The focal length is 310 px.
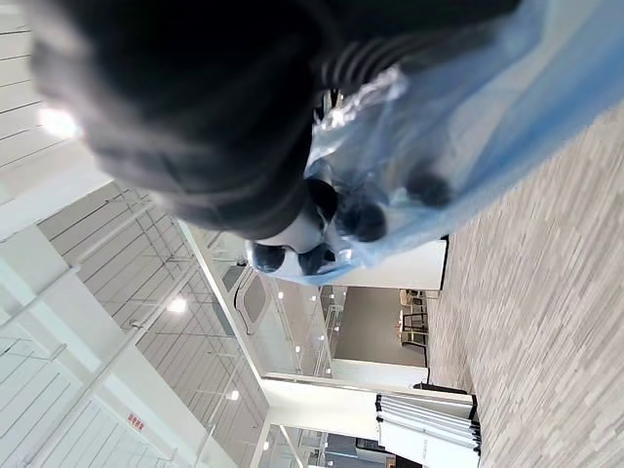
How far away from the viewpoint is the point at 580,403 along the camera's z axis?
1192mm

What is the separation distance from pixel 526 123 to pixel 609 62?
0.063 ft

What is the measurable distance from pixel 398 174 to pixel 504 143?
0.030 meters

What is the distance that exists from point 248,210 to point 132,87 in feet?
0.089

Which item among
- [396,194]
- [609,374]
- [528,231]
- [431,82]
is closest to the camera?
[431,82]

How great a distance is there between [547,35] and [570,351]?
5.579ft

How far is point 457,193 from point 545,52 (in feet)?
0.114

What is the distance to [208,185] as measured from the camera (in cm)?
5.3

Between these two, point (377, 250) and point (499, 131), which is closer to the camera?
point (499, 131)

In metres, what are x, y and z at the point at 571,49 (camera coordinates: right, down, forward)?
(0.060, -0.043, 0.066)

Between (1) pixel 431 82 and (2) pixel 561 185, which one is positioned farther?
(2) pixel 561 185

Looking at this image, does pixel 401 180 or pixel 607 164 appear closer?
pixel 401 180

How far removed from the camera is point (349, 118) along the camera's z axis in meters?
0.097

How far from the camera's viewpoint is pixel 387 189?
0.323ft

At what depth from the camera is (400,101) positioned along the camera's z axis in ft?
0.264

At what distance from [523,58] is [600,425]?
159.8cm

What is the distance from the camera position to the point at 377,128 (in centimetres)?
9.3

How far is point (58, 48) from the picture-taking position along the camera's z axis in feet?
0.127

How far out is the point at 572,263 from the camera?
1.288 m

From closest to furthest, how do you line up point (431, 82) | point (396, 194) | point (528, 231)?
point (431, 82) → point (396, 194) → point (528, 231)

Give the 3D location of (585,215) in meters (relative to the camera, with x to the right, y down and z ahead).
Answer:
(1.156, -0.128, 1.224)

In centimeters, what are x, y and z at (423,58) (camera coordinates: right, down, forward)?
(2.9, -4.4, 7.1)

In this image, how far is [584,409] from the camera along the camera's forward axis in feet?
3.827
